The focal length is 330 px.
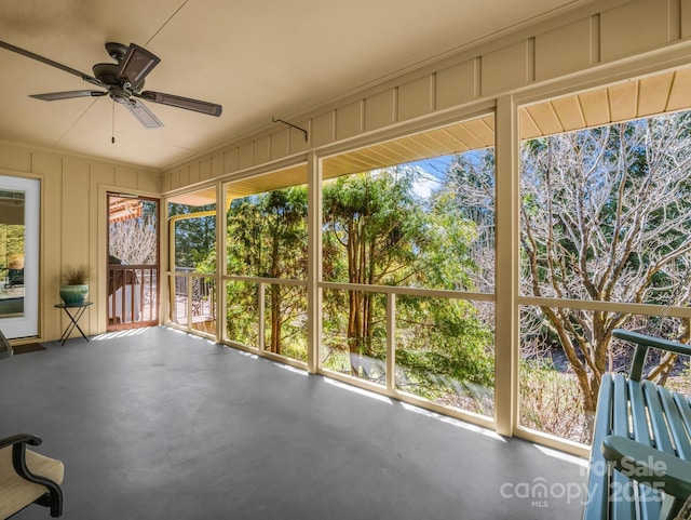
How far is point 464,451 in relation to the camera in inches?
83.1

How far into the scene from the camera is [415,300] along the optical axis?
3115 millimetres

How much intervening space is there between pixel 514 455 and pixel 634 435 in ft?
3.66

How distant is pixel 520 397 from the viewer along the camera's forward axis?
8.19ft

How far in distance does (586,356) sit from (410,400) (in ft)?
4.53

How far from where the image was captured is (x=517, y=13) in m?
2.06

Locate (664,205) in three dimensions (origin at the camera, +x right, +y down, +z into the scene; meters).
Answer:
(2.19, -0.37, 2.29)

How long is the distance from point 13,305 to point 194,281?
2257 millimetres

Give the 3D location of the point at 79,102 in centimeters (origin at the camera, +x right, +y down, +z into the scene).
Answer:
(-259, -153, 323)

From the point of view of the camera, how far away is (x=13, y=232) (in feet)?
14.7

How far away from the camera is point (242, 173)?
14.5ft

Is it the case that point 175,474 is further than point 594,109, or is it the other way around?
point 594,109

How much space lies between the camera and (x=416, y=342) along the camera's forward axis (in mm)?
3182

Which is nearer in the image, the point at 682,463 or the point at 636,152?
the point at 682,463

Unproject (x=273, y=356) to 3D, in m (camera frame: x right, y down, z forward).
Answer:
(-0.88, 1.18, 4.08)

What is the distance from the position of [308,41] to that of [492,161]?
5.58 ft

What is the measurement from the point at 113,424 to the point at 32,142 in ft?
13.8

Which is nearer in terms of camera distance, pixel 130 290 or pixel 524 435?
pixel 524 435

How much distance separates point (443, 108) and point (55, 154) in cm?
541

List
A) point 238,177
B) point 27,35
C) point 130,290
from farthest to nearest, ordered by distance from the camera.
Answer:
point 130,290 → point 238,177 → point 27,35

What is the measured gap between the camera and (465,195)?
289 centimetres

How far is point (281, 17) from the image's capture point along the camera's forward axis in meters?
2.11

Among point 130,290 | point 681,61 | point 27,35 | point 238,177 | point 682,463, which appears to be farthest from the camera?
point 130,290
